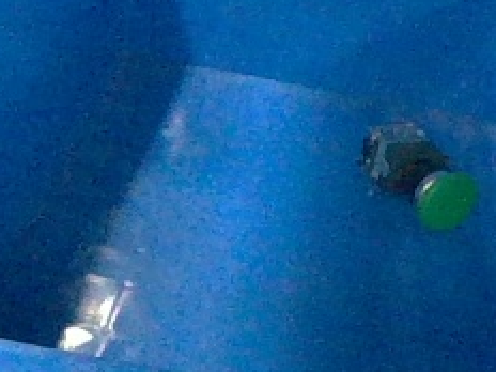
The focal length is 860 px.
Query: Someone sees this photo reflected in a mirror. Which half, right or left, should they look at to find the green cap at (445, 195)?
A. right
B. left
Result: B
Query: Suppose the image is cut down the middle and the two halves trade places. Would the green cap at (445, 195) then sit in the left-hand half?
A. yes
B. no
Result: A
